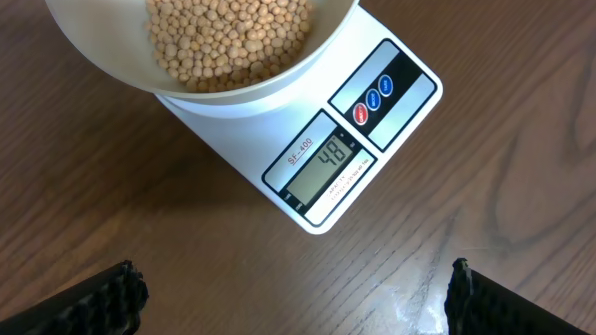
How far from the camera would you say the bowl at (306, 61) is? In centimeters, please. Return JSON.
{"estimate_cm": 15.7}
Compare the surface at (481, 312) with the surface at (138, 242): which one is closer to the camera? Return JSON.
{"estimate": "surface at (481, 312)"}
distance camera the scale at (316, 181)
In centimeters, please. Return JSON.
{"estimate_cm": 23.6}
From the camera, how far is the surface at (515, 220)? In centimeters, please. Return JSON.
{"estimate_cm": 25.0}
